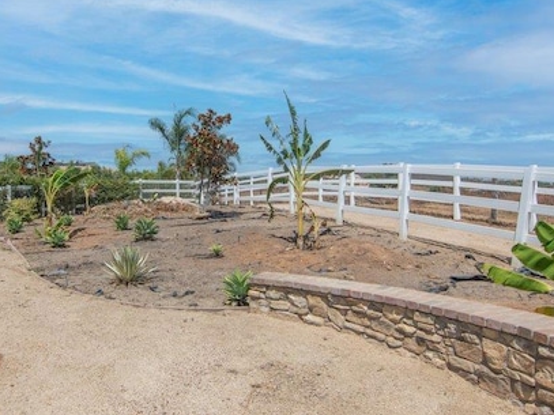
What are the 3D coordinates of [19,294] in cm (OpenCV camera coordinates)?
(-396, 134, 858)

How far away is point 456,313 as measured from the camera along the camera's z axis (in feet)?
16.9

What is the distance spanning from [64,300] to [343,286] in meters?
4.32

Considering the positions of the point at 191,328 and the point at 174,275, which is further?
the point at 174,275

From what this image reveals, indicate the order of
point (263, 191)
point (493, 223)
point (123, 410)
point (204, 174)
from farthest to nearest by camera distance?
point (263, 191), point (204, 174), point (493, 223), point (123, 410)

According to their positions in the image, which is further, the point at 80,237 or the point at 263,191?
the point at 263,191

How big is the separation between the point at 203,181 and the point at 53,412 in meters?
15.4

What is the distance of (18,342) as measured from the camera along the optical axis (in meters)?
6.56

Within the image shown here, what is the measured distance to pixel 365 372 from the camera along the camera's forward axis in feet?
18.0

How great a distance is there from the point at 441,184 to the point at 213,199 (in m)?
14.6

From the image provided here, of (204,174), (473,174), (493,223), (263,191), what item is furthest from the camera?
(263,191)

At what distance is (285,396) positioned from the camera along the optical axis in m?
5.09

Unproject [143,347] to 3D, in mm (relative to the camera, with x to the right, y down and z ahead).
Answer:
(-1485, 1553, 6266)

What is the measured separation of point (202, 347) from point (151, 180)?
896 inches

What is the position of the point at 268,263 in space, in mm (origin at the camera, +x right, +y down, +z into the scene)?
(-152, 982, 9999)

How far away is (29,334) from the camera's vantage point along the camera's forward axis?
22.4ft

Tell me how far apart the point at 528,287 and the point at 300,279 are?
2673 mm

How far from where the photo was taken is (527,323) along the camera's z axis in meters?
4.66

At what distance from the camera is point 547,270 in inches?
204

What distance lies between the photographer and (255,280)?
743 cm

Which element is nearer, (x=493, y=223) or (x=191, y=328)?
(x=191, y=328)

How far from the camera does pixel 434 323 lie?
5.44 meters

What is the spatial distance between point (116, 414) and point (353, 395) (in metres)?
2.09
